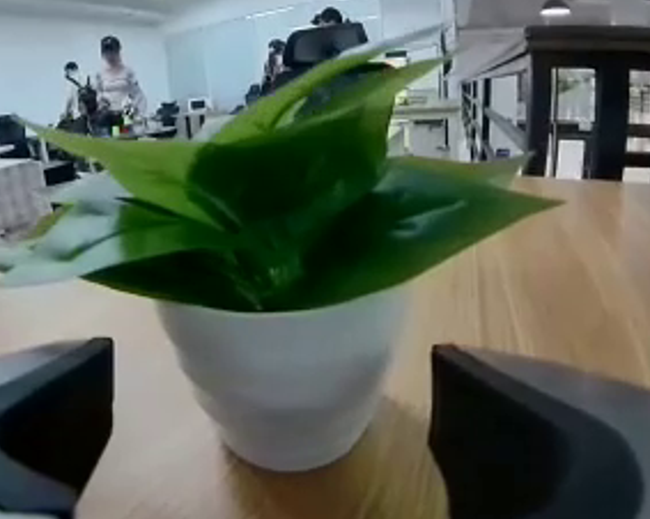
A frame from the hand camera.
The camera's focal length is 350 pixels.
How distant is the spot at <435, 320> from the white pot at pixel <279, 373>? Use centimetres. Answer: approx 16.5 cm
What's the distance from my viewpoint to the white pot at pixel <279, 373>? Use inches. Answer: Approximately 4.2 in.
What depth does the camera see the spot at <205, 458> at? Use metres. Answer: Roughly 0.149 m from the viewpoint.
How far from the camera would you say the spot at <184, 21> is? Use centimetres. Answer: Somewhere near 471.8 cm.
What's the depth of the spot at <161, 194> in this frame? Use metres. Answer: About 0.093 m.
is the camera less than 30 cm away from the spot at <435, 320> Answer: yep
